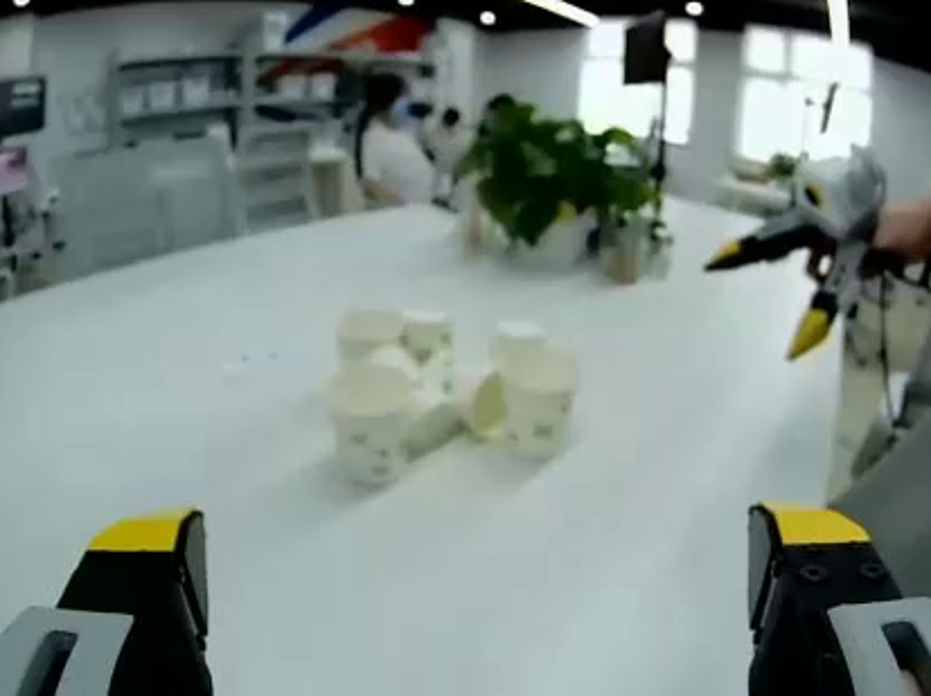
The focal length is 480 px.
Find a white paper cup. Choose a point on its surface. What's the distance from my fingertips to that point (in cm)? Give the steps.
Where the fingertips would meet: pixel (455, 493), depth ≈ 12.4 cm
White paper cup: pixel (368, 399), depth ≈ 35.5 cm
Forward = object depth - fingertip depth = 35.5 - 12.4 = 23.1 cm
Right of the fingertips ≈ -7.1 cm
Down from the fingertips ≈ 1.9 cm
Straight-line distance = √(forward² + right² + down²) = √(23.1² + (-7.1)² + 1.9²) = 24.2 cm
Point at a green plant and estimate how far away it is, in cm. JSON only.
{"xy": [544, 170], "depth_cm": 75.9}
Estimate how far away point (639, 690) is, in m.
0.202
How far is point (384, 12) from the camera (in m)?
5.162
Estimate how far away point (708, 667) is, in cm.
20.8
